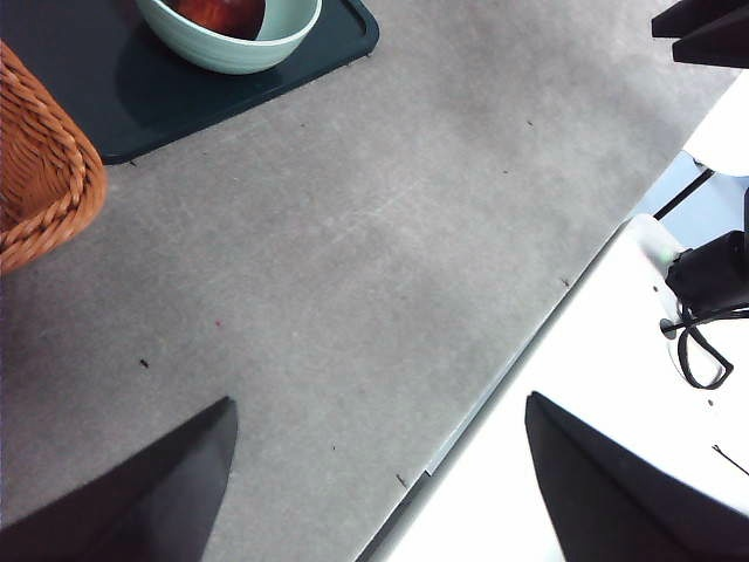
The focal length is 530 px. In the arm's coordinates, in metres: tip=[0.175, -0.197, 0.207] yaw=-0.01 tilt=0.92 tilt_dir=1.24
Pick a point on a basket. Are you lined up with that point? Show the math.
Basket: at (53, 180)
Going straight down, the gripper lands at: (249, 500)
Gap right in the picture ~ -0.114 m
Gap up in the picture ~ 0.126 m
Picture right, in the arm's axes = (cos(yaw), sin(yaw)) = (cos(-0.01), sin(-0.01)) = (1.000, -0.010)
Picture up, in the arm's axes = (-sin(yaw), cos(yaw)) = (0.010, 1.000)
Move = gap right * picture right + gap up * picture up = -0.114 * (1.000, -0.010) + 0.126 * (0.010, 1.000) = (-0.113, 0.127) m
Goal = tip + move = (0.175, -0.197) + (-0.113, 0.127) = (0.062, -0.070) m
Distance to move = sqrt((-0.113)**2 + 0.127**2) = 0.170 m
Lined up (within 0.02 m)? 0.170 >= 0.02, so no
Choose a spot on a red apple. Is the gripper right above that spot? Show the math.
Red apple: at (235, 18)
Going straight down, the gripper lands at: (249, 500)
Gap right in the picture ~ -0.051 m
Gap up in the picture ~ 0.275 m
Picture right, in the arm's axes = (cos(yaw), sin(yaw)) = (cos(-0.01), sin(-0.01)) = (1.000, -0.010)
Picture up, in the arm's axes = (-sin(yaw), cos(yaw)) = (0.010, 1.000)
Move = gap right * picture right + gap up * picture up = -0.051 * (1.000, -0.010) + 0.275 * (0.010, 1.000) = (-0.048, 0.276) m
Goal = tip + move = (0.175, -0.197) + (-0.048, 0.276) = (0.127, 0.079) m
Distance to move = sqrt((-0.048)**2 + 0.276**2) = 0.280 m
Lined up (within 0.02 m)? 0.280 >= 0.02, so no
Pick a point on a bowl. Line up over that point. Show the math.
Bowl: at (289, 20)
Going straight down, the gripper lands at: (249, 500)
Gap right in the picture ~ -0.016 m, after correcting for the viewing angle (in raw pixels, the point is right of the landing spot)
Gap up in the picture ~ 0.306 m
Picture right, in the arm's axes = (cos(yaw), sin(yaw)) = (cos(-0.01), sin(-0.01)) = (1.000, -0.010)
Picture up, in the arm's axes = (-sin(yaw), cos(yaw)) = (0.010, 1.000)
Move = gap right * picture right + gap up * picture up = -0.016 * (1.000, -0.010) + 0.306 * (0.010, 1.000) = (-0.013, 0.306) m
Goal = tip + move = (0.175, -0.197) + (-0.013, 0.306) = (0.162, 0.109) m
Distance to move = sqrt((-0.013)**2 + 0.306**2) = 0.306 m
Lined up before the move (within 0.02 m)? 0.306 >= 0.02, so no
